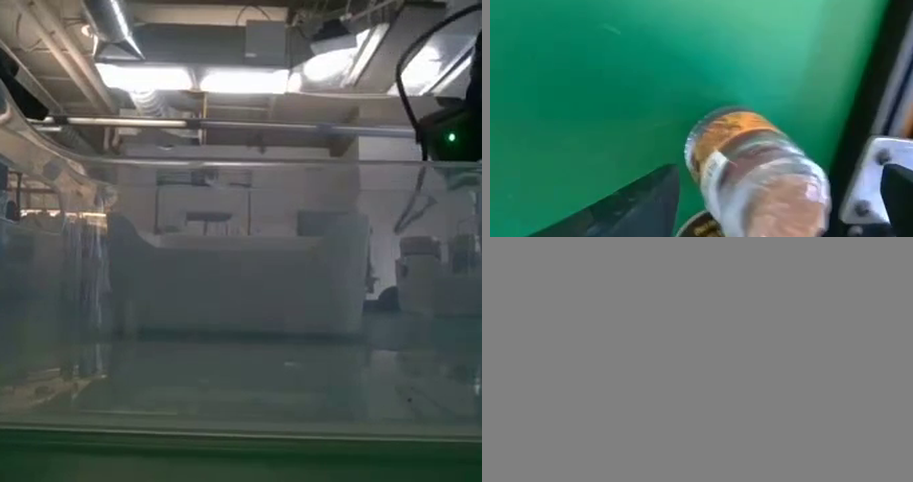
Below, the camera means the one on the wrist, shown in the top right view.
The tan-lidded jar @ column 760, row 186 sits 0.009 metres from the gripper's fingertips.
